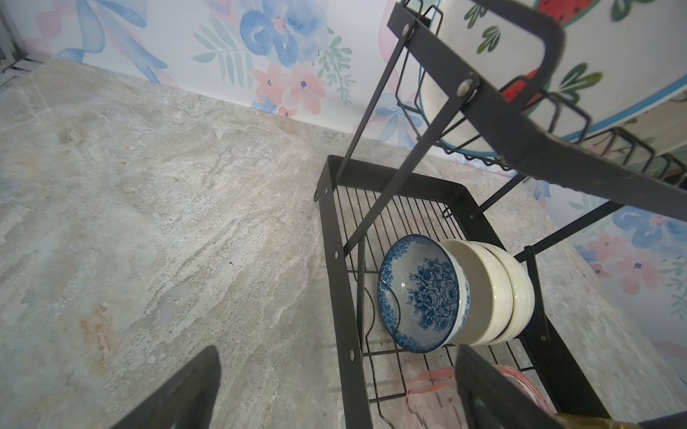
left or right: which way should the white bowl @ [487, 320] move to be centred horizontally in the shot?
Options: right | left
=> left
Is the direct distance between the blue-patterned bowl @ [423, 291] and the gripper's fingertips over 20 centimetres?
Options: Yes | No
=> Yes
